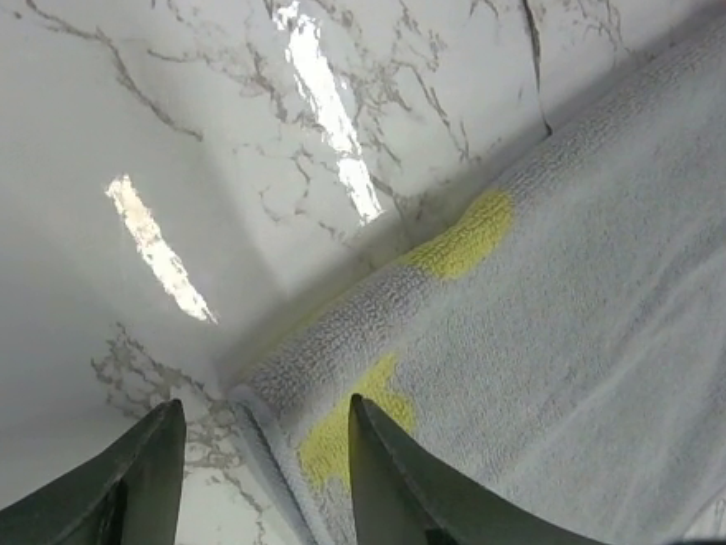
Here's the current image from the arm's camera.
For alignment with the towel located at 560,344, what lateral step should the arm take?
10.2 cm to the right
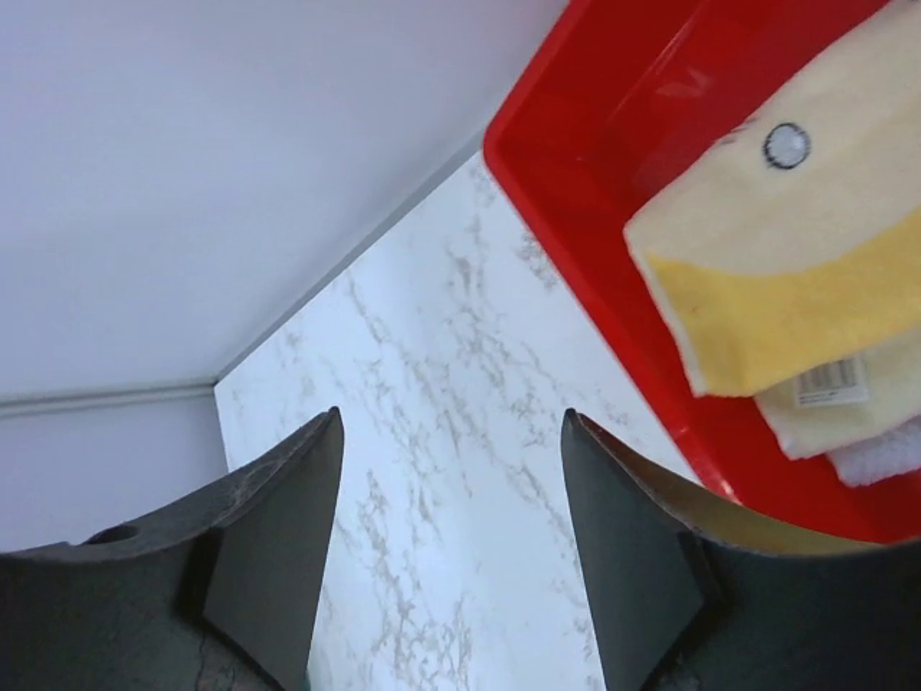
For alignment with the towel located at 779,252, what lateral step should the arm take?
15.1 cm to the right
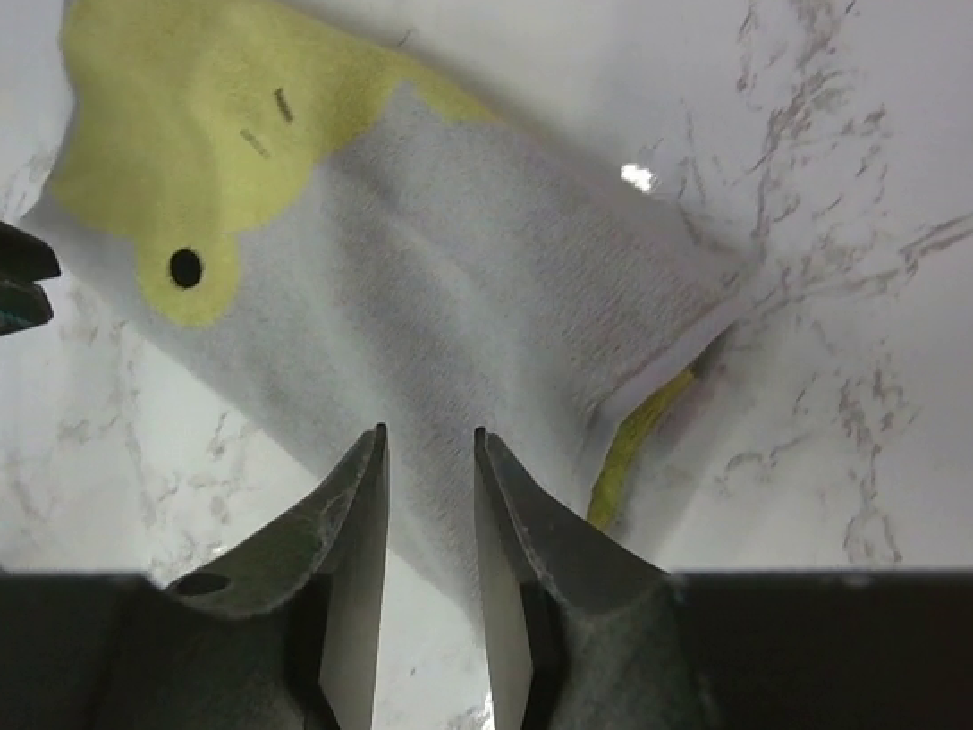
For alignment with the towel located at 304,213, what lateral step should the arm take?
4.0 cm to the left
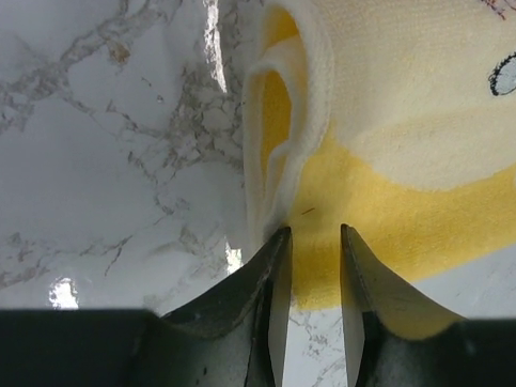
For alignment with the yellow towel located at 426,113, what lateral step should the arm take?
3.9 cm to the right
